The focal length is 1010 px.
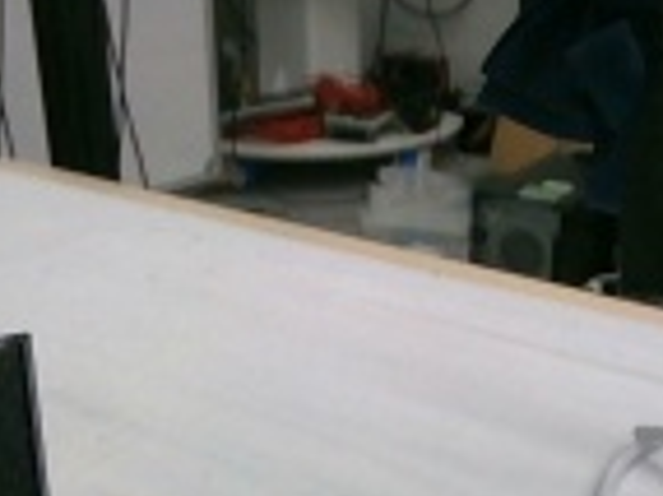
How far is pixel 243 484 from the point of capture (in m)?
0.338

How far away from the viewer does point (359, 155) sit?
3.099m

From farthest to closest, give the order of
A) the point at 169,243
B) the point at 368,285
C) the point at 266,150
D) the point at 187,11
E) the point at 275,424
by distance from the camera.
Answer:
1. the point at 266,150
2. the point at 187,11
3. the point at 169,243
4. the point at 368,285
5. the point at 275,424

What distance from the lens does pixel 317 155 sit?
3.033 meters

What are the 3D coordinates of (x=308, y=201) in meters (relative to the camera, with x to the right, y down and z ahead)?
(-0.067, -0.130, 2.964)

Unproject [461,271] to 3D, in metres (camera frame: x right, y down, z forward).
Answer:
(0.069, 0.013, 0.535)

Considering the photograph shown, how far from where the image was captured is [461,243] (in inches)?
102.78

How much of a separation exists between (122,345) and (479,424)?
0.170m

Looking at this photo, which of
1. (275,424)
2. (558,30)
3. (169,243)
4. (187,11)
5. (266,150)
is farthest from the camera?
(266,150)

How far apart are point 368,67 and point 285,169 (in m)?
0.582

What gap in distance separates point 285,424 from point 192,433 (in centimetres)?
3.5

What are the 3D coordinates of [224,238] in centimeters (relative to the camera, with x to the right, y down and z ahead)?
(-6.2, -0.4, 59.3)

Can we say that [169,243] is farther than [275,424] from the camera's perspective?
Yes

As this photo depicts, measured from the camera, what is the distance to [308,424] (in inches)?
14.87

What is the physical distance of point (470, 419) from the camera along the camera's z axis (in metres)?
0.380

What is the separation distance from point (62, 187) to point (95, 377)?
12.14 inches

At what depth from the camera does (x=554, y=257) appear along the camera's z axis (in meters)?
1.666

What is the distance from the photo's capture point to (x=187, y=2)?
8.572 ft

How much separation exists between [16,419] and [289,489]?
0.822 ft

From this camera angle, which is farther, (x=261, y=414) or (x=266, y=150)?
(x=266, y=150)

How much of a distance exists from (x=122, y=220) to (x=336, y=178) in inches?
101.71

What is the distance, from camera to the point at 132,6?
2.479 metres
